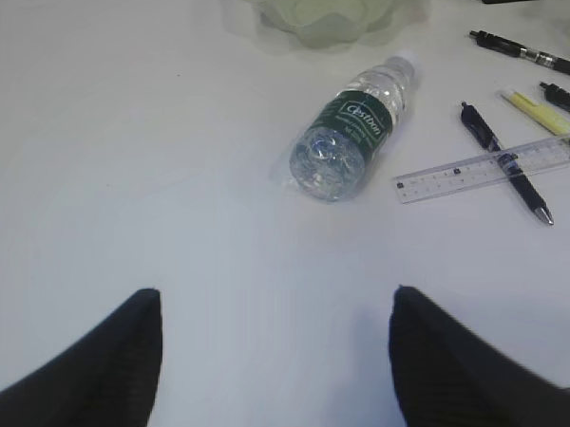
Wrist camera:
Input: Ignoring left-right and up-down, how far ahead of the fingers along the gripper's pointing direction is the black pen at (x=471, y=119), in millimeters? A rough figure will do. Spell it out.
Output: three hundred forty-three millimetres
Input: Horizontal alignment with the black pen at (x=471, y=119) requires moving which way, left or right?
Output: right
Input: Would a 370 millimetres advance of the TCP along its approach vector fall short of the bottle?
Output: no
Input: The bottle is to the right of the end effector, true?
Output: yes
Input: For alignment with the ruler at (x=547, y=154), what lateral step should the arm take, in millimeters? A rough figure will do. Spell it out.
Output: right by two hundred forty-three millimetres
